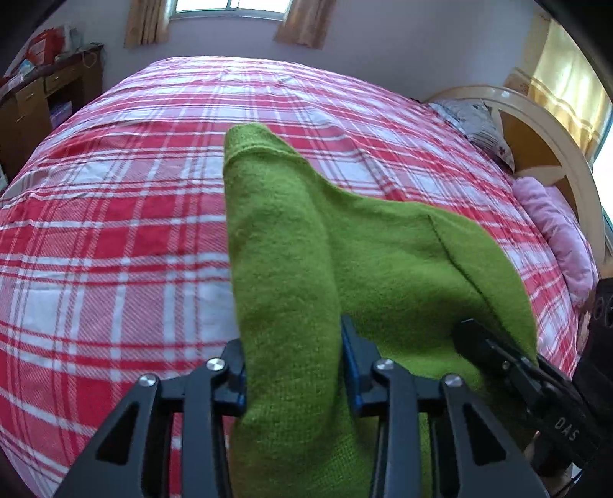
> Farther one, the spot at (198, 161) or the spot at (384, 173)? Return JSON.
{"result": "spot at (384, 173)"}
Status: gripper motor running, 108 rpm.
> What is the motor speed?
The motor speed is 108 rpm.
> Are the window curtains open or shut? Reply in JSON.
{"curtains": "open"}
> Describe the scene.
A bedroom is seen from above a bed with a plaid cover, with black gripper fingers in the foreground around a piece of green cloth. Pillows rest near a curved headboard on the right. A wooden desk stands in the far left corner, and there are windows with light curtains.
> please estimate depth for the green sweater seen at (345, 249)
Report lengths in m. Return JSON.
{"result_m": 0.151}
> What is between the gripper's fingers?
A piece of green fabric is between the gripper's fingers.
> How far away from the viewer does the spot at (145, 95) sit? Report lengths in m. Return JSON.
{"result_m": 0.337}
